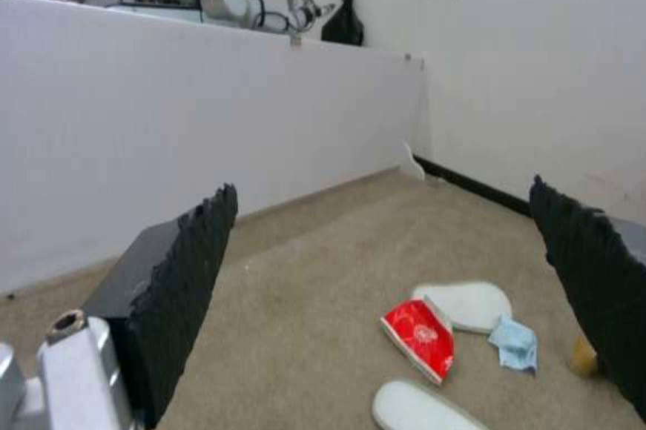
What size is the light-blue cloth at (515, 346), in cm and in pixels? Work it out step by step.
Actual span ~ 8.8 cm
Edges: (506, 365), (525, 327)
Span in pixels = sqrt((525 - 506)**2 + (365 - 327)**2) = 42 px
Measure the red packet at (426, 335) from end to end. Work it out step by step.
Actual span ~ 10.6 cm
Edges: (406, 355), (446, 317)
Span in pixels = sqrt((446 - 406)**2 + (355 - 317)**2) = 55 px
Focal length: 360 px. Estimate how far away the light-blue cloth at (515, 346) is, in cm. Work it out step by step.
Depth = focal length * actual span / span in pixels = 360 * 8.8 / 42 = 75.4 cm
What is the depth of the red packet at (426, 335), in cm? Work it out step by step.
Depth = focal length * actual span / span in pixels = 360 * 10.6 / 55 = 69.4 cm
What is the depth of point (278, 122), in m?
1.088
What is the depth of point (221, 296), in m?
0.796
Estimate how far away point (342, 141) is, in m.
1.354
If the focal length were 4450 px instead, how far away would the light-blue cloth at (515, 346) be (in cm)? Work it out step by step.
Depth = focal length * actual span / span in pixels = 4450 * 8.8 / 42 = 932.4 cm
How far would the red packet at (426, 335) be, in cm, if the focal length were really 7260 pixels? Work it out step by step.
Depth = focal length * actual span / span in pixels = 7260 * 10.6 / 55 = 1399.2 cm
